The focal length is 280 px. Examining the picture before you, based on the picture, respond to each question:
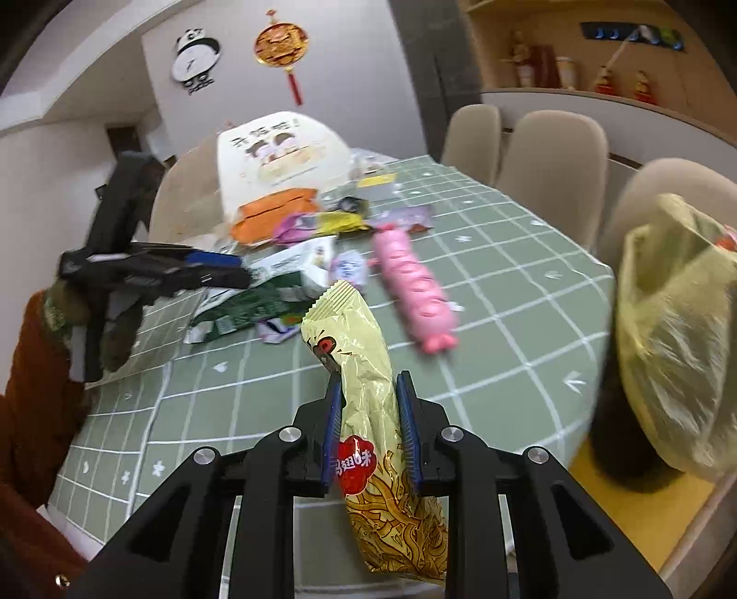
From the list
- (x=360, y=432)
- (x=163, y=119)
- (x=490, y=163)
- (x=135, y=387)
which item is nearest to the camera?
(x=360, y=432)

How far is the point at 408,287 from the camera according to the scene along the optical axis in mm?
199

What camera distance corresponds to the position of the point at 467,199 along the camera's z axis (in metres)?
0.360

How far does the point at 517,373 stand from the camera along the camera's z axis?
0.152 meters

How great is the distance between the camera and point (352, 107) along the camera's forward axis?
1651 millimetres

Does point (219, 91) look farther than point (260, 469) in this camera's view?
Yes

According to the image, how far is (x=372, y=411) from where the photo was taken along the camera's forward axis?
4.04 inches

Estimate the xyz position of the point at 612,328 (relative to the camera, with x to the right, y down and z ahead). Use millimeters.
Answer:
(180, 14, 153)

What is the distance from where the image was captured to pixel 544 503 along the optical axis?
47 mm

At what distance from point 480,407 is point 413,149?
220.2cm

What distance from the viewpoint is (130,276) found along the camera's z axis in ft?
0.458

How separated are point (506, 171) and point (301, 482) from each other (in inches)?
42.12

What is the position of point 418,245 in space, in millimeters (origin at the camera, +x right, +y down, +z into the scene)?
(51, -67, 291)

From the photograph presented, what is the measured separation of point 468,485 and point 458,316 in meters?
0.154

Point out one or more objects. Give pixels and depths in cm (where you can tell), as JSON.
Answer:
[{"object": "yellow plastic bag", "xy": [677, 331]}, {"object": "brown sleeve", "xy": [32, 369]}, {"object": "white printed paper bag", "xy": [277, 156], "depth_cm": 52.4}, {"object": "yellow snack packet", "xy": [364, 350], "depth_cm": 12.4}, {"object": "green checked table", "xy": [507, 295], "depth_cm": 20.4}]

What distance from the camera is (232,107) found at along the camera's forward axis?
4.772 ft

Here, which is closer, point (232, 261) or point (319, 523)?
point (319, 523)

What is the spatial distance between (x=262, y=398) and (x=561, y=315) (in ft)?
0.728
